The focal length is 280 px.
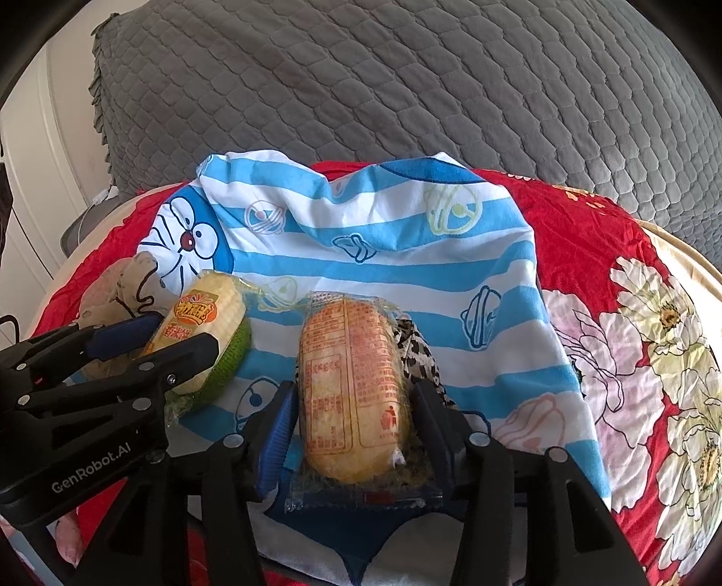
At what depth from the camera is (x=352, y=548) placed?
0.090 m

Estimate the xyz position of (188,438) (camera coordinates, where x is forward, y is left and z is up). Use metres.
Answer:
(0.135, 0.105, -0.076)

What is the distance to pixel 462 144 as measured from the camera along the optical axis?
34.4 centimetres

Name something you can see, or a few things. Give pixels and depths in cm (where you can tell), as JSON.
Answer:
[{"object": "red floral bedspread", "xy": [632, 316]}, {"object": "back-labelled rice cracker pack", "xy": [354, 388], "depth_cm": 9.8}]

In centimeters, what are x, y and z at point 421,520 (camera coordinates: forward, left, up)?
(9.5, -2.8, -9.1)

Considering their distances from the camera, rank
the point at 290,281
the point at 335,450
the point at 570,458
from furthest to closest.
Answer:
the point at 290,281
the point at 335,450
the point at 570,458

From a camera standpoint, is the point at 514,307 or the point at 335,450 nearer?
the point at 335,450

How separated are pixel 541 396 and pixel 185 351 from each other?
0.499ft

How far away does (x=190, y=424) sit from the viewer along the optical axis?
0.141 m

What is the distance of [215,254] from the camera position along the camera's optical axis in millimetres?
228

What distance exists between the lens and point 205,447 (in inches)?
5.18

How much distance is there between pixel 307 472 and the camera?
0.292ft

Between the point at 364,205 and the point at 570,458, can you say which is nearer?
the point at 570,458

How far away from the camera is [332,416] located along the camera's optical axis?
0.309 feet

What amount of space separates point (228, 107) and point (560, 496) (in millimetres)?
582

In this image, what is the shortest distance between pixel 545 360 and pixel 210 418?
183 millimetres

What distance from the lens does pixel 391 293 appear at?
18.8 cm

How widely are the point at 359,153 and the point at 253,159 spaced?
0.825 ft
